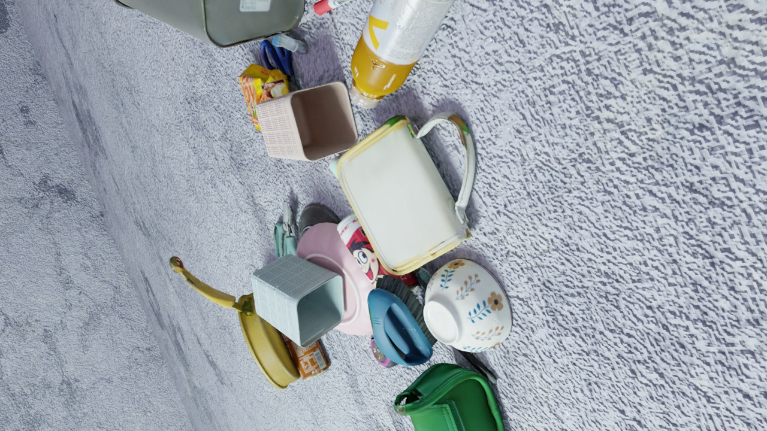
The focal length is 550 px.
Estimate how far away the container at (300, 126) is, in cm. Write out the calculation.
Edge pixels: (262, 137), (353, 114)
True span across the line of sight ≈ 12.7 cm
Span in the image = √((353 - 262)² + (137 - 114)²) = 94 px
Distance from the camera = focal length × true span / span in the image = 550 × 12.7 / 94 = 74.3 cm
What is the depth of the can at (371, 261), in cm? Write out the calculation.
Edge pixels: (342, 219), (412, 289)
True span across the line of sight ≈ 13.5 cm
Span in the image = √((412 - 342)² + (289 - 219)²) = 99 px
Distance from the camera = focal length × true span / span in the image = 550 × 13.5 / 99 = 75.0 cm
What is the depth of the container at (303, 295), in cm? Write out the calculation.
Edge pixels: (253, 300), (343, 300)
True span across the line of sight ≈ 13.2 cm
Span in the image = 343 - 253 = 90 px
Distance from the camera = focal length × true span / span in the image = 550 × 13.2 / 90 = 80.7 cm
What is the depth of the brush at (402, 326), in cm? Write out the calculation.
Edge pixels: (379, 277), (415, 365)
True span across the line of sight ≈ 11.8 cm
Span in the image = √((415 - 379)² + (365 - 277)²) = 95 px
Distance from the camera = focal length × true span / span in the image = 550 × 11.8 / 95 = 68.3 cm
